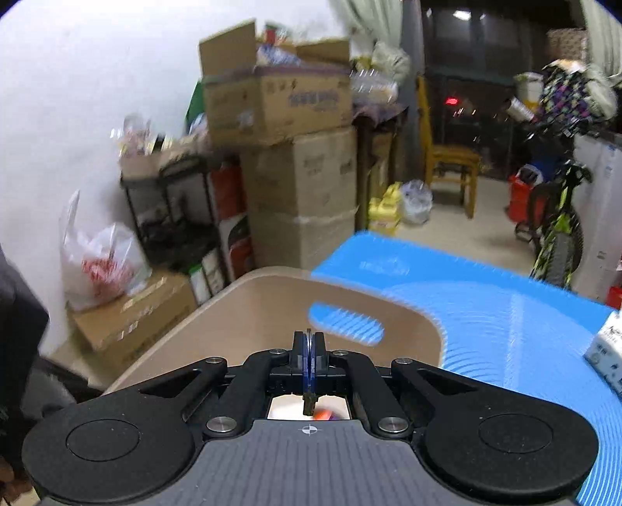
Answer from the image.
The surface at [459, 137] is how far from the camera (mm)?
Roughly 2491 mm
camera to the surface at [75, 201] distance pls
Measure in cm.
Roughly 68.7 cm
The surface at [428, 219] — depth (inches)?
Roughly 68.4 in
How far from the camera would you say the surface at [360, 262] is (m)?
Roughly 0.529 m
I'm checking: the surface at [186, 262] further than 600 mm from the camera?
Yep
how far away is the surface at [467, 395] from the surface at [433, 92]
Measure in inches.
Roughly 123.3 in
